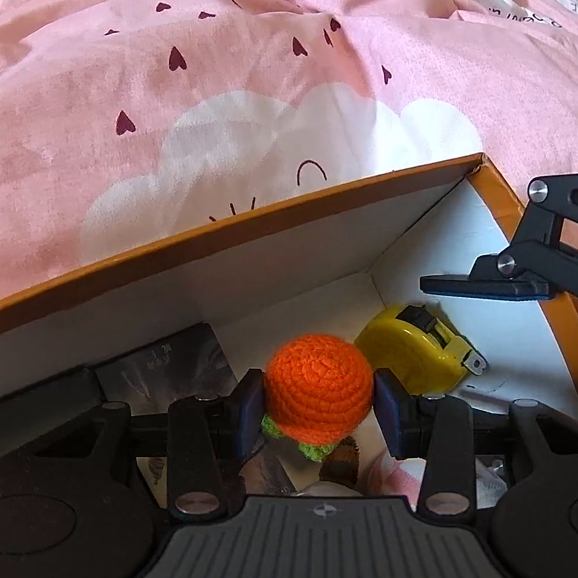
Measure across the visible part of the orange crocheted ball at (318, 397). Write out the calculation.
True span ≈ 3.7 cm
Opposite edges: (318, 334), (318, 444)
Apparent span = 444 − 334 = 110 px
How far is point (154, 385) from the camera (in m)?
0.165
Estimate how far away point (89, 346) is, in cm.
13.5
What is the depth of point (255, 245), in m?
0.127
